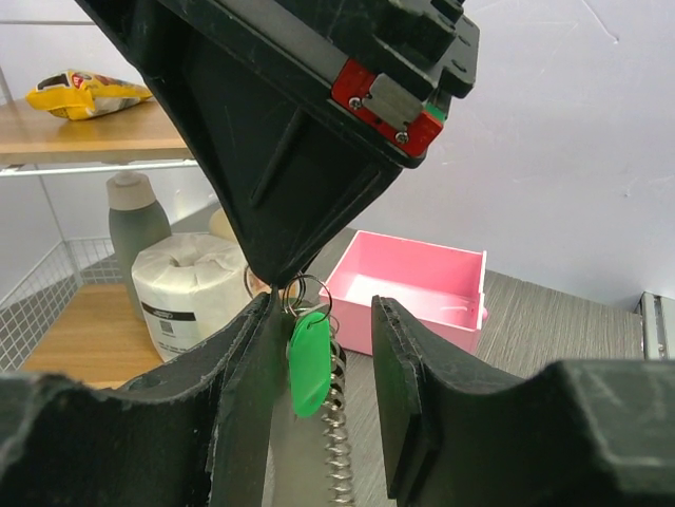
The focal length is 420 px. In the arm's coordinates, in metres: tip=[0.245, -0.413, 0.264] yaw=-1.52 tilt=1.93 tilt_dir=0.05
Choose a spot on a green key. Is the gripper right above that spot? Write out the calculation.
Green key: at (309, 362)
Going straight down, the gripper lands at: (329, 314)
Offset right in the picture ≈ -0.008 m
Offset up in the picture ≈ -0.011 m
Picture right, in the arm's axes = (cos(yaw), sin(yaw)) = (cos(-1.52), sin(-1.52)) = (0.051, -0.999)
Picture up, in the arm's axes = (-sin(yaw), cos(yaw)) = (0.999, 0.051)
Move = offset right × picture right + offset up × picture up = -0.008 × (0.051, -0.999) + (-0.011) × (0.999, 0.051) = (-0.011, 0.007) m
Target = tip + move = (0.245, -0.413) + (-0.011, 0.007) = (0.234, -0.406) m
Length of the move = √((-0.011)² + 0.007²) = 0.013 m
Lined up (within 0.02 m)? 0.013 < 0.02, so yes
